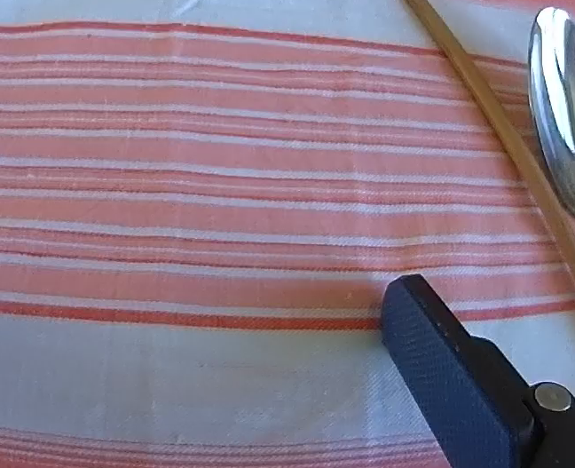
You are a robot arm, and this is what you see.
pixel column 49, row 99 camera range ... 4.9 in
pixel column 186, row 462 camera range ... 4.0 in
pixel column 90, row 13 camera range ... 5.4 in
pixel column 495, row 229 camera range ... 5.5 in
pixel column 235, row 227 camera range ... 4.9 in
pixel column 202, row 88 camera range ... 5.4 in
